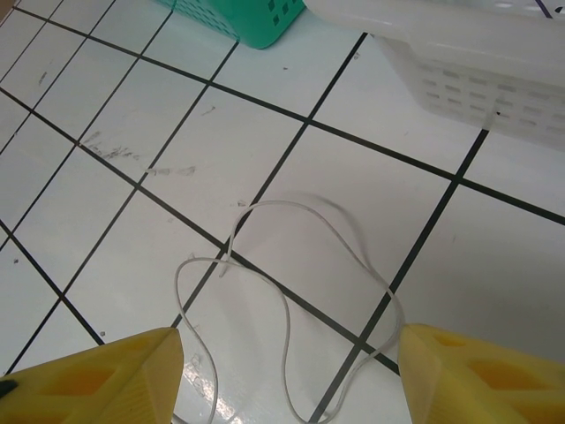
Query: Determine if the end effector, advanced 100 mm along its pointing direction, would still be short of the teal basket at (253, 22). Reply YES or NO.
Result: YES
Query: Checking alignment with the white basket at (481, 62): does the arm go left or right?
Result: Right for the white basket at (481, 62).
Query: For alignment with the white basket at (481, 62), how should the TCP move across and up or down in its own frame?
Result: Go 5.3 cm right and 6.8 cm up.
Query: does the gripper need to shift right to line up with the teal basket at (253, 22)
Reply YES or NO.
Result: NO
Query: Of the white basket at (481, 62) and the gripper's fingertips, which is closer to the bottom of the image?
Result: The gripper's fingertips are nearer the bottom of the image than the white basket at (481, 62).
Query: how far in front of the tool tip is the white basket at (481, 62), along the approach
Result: 3.7 cm more.
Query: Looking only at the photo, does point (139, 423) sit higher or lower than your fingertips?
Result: Point (139, 423) is lower in the photo.
